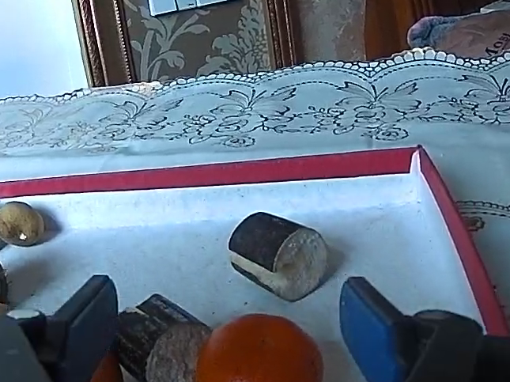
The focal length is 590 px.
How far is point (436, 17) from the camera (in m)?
1.156
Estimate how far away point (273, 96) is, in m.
0.567
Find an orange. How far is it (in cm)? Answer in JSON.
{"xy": [260, 361], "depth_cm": 18.0}
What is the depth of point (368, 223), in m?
0.310
